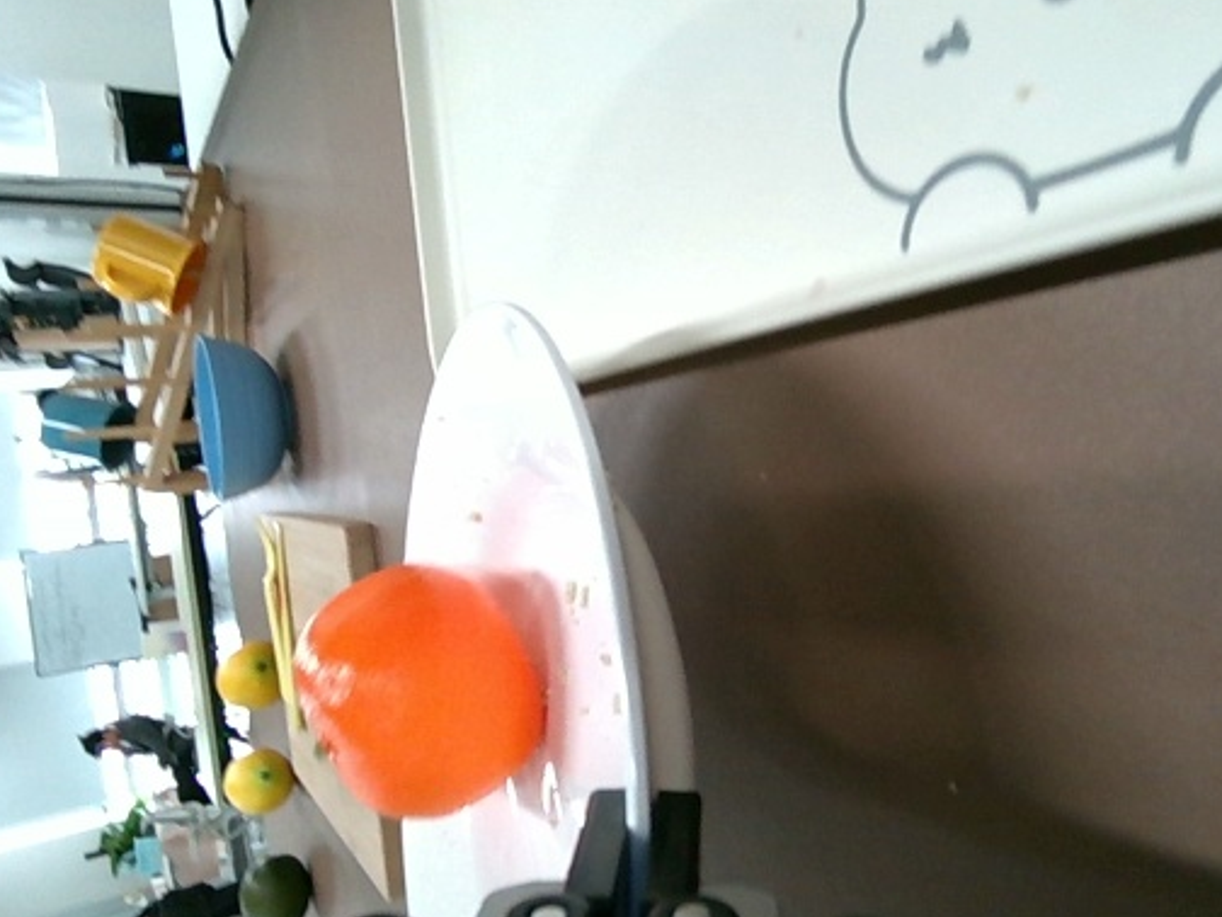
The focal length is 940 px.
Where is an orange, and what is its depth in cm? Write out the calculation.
Location: (413, 690)
Endpoints: (358, 584), (481, 796)
Size in pixels = √((481 − 358)² + (796 − 584)²) = 245 px
Actual size ≈ 6.6 cm
Distance = focal length × actual size ÷ size in pixels = 940 × 6.6 ÷ 245 = 25.3 cm
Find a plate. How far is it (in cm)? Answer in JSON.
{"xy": [500, 457], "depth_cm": 25.0}
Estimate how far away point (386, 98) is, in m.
0.450
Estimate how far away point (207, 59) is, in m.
0.922
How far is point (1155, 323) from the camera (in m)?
0.144
